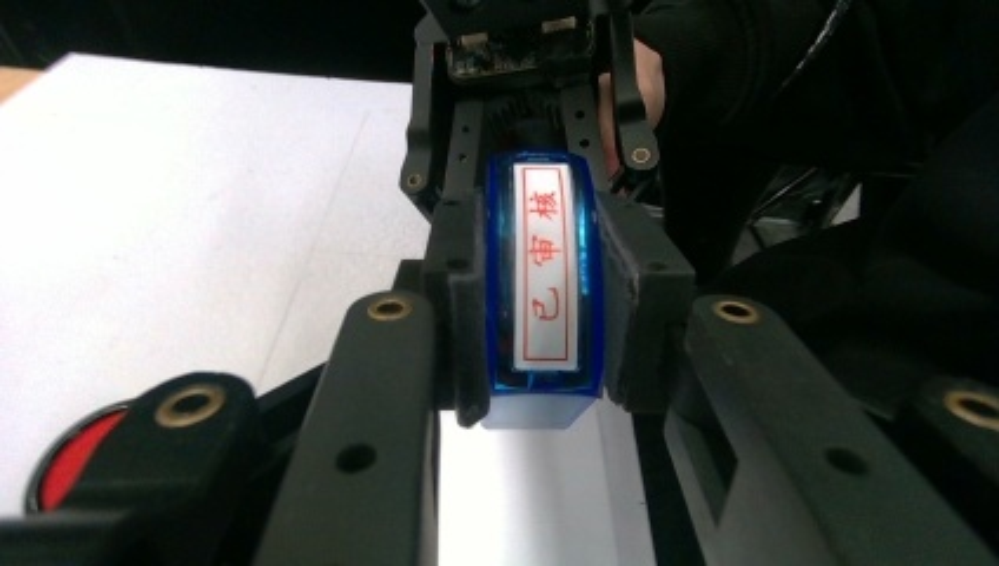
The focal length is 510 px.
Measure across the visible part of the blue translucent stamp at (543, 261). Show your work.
Physical span ~ 6.6 cm
Edge pixels: (542, 428), (545, 155)
Apparent span = sqrt((545 - 542)**2 + (428 - 155)**2) = 273 px
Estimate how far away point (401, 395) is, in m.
0.063
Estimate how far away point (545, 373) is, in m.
0.104
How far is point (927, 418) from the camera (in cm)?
6.2
